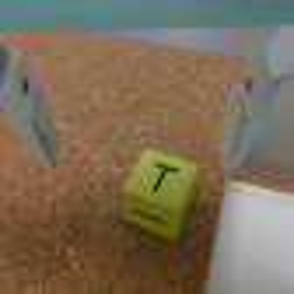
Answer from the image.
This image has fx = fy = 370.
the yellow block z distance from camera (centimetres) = 20.0
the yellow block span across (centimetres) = 3.5
